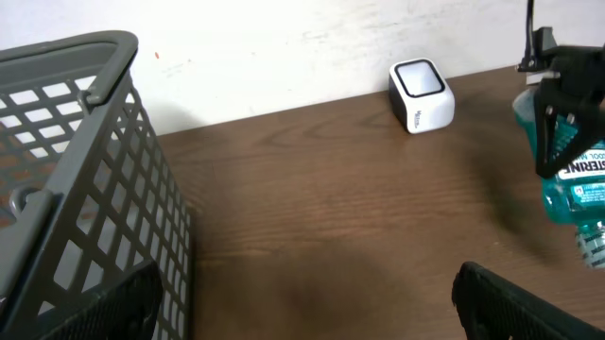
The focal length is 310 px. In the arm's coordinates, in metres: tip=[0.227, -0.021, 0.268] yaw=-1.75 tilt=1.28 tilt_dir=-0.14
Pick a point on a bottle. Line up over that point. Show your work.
Bottle: pixel (574, 189)
Where the gripper would land: below the picture
Offset right in the picture ≈ 0.230 m
Offset up in the picture ≈ 0.144 m
Picture right, in the arm's axes = (cos(yaw), sin(yaw)) = (cos(-1.75), sin(-1.75)) = (-0.178, -0.984)
Picture up, in the arm's axes = (-sin(yaw), cos(yaw)) = (0.984, -0.178)
Move = offset right * picture right + offset up * picture up = 0.230 * (-0.178, -0.984) + 0.144 * (0.984, -0.178) = (0.101, -0.252) m
New position = tip + move = (0.227, -0.021) + (0.101, -0.252) = (0.328, -0.273) m
Length of the move = sqrt(0.101^2 + (-0.252)^2) = 0.271 m
Lined up before moving (within 0.02 m)? 0.271 >= 0.02, so no
